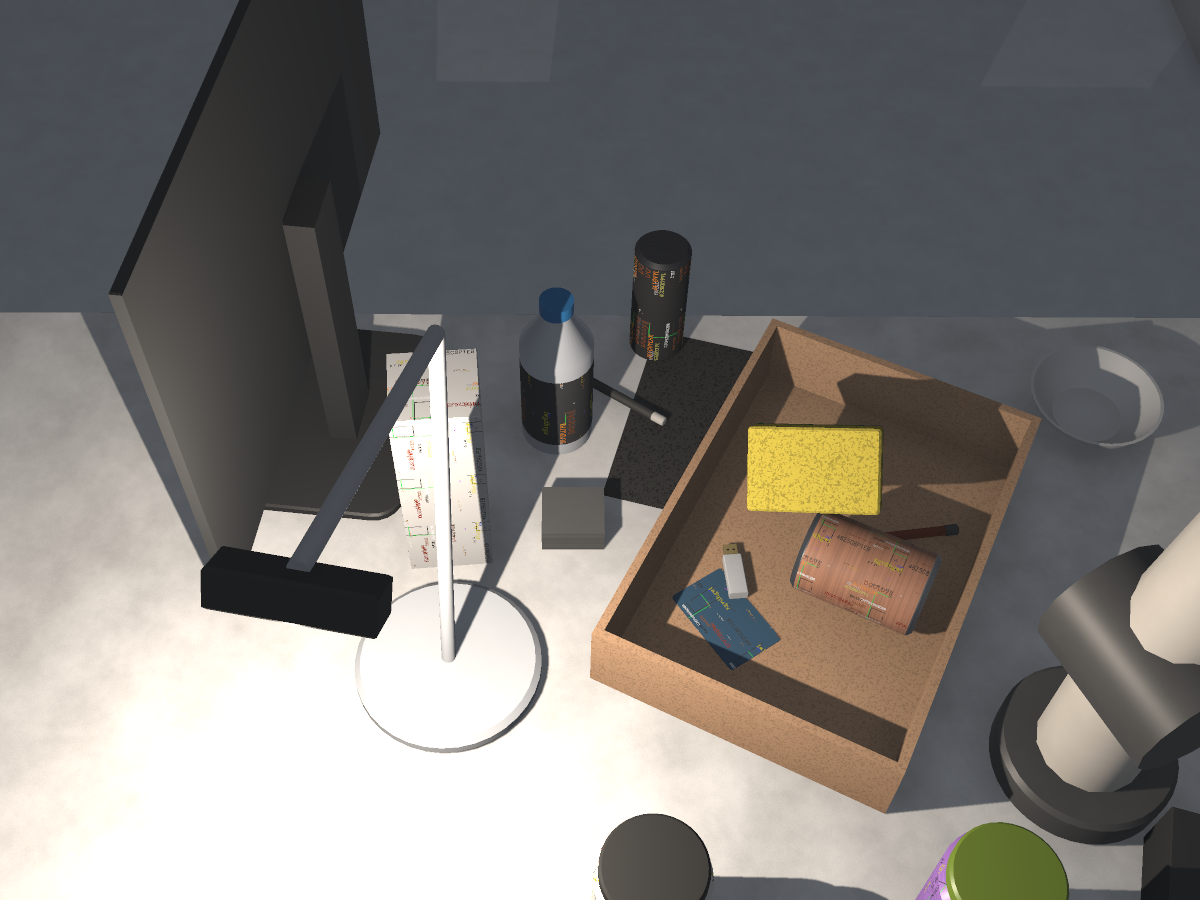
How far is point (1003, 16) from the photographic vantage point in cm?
296.8

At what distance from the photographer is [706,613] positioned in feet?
3.818

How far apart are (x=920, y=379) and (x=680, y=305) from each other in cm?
23.3

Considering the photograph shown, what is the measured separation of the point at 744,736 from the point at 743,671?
2.76 inches

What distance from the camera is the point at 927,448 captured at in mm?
1277

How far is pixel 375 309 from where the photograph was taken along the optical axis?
240.6cm

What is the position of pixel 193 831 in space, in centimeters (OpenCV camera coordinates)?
(-31.4, 29.4, 104.3)

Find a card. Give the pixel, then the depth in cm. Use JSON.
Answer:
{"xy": [725, 620], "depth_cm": 116.0}

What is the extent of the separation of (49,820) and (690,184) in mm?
1867

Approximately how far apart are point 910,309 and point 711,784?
1530 mm

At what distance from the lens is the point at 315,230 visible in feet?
3.440

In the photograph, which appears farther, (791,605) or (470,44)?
(470,44)

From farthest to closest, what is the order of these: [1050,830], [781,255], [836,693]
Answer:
[781,255] > [836,693] > [1050,830]

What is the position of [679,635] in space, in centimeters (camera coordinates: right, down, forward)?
(6.8, 15.8, 115.1)

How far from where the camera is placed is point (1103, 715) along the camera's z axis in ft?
3.086

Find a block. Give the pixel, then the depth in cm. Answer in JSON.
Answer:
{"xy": [573, 518], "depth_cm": 119.4}

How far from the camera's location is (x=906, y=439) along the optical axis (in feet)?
4.210

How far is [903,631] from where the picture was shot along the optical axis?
1.124 metres

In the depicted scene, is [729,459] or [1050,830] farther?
[729,459]
